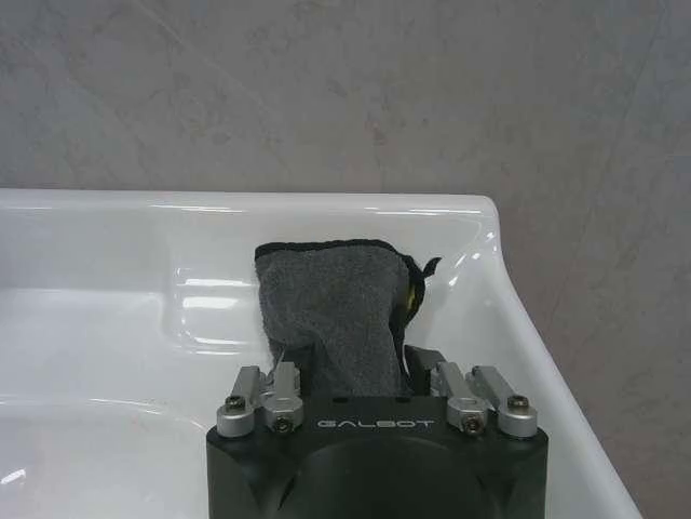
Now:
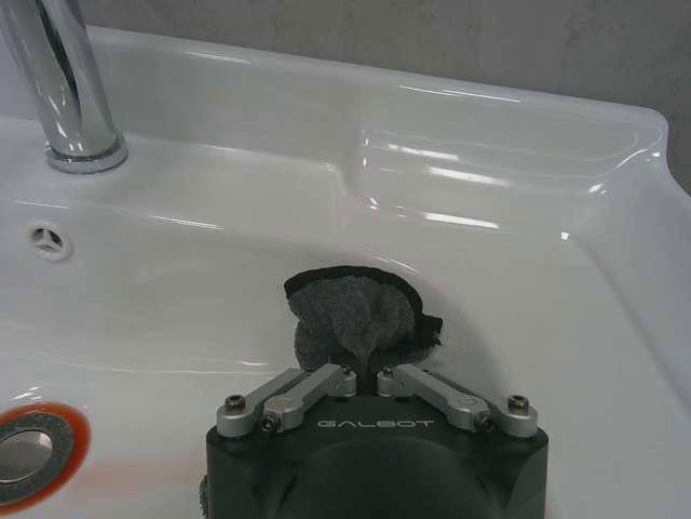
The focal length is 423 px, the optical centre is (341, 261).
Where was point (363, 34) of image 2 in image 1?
[162, 161]
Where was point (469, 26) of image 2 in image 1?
[266, 141]
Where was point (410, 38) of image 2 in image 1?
[211, 159]
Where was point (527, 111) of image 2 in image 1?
[343, 220]
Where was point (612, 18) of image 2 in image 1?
[411, 117]
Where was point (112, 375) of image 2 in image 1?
out of view
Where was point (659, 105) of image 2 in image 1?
[489, 192]
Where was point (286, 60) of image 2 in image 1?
[83, 198]
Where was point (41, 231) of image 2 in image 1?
out of view
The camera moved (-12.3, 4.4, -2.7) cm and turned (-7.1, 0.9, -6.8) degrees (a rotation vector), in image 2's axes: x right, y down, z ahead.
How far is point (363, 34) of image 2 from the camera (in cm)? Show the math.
Same point in image 1: (162, 161)
Lens distortion: small
Corrected for the turn = (162, 161) rotated by (7.1, -0.9, 6.8) degrees = (163, 81)
Disparity in x = 163 - 363 = -200 px
Pixels from centre = 163 - 341 = -178 px
Depth = (focal length · move right - pixels from centre · move ahead) / disparity = (423 · (-12.3) - (-178) · (-2.7)) / (-200) = (-5202.9 - 480.6) / (-200) = -5683.5 / (-200) = 28.4 cm
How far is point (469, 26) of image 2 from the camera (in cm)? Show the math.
Same point in image 1: (266, 141)
Lens distortion: small
Corrected for the turn = (266, 141) rotated by (7.1, -0.9, 6.8) degrees = (274, 73)
Disparity in x = 274 - 469 = -195 px
Pixels from centre = 274 - 341 = -67 px
Depth = (focal length · move right - pixels from centre · move ahead) / disparity = (423 · (-12.3) - (-67) · (-2.7)) / (-195) = (-5202.9 - 180.9) / (-195) = -5383.8 / (-195) = 27.6 cm
